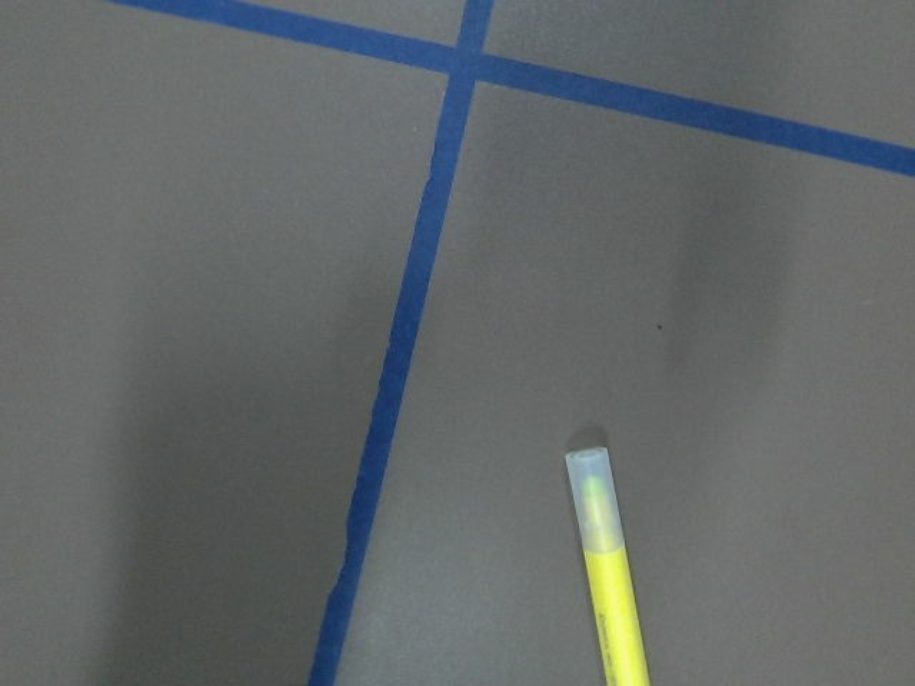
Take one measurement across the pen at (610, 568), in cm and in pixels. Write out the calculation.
Real size ≈ 1.6 cm
Opposite edges: (587, 572), (628, 565)
Apparent size = √((628 − 587)² + (572 − 565)²) = 42 px
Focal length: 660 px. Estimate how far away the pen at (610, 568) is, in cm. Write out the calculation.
Depth = focal length × real size ÷ apparent size = 660 × 1.6 ÷ 42 = 25.1 cm
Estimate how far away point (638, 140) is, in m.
0.26
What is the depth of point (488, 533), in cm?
26.3
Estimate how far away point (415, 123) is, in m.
0.26
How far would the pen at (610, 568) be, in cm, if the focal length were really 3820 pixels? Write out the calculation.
Depth = focal length × real size ÷ apparent size = 3820 × 1.6 ÷ 42 = 145.5 cm
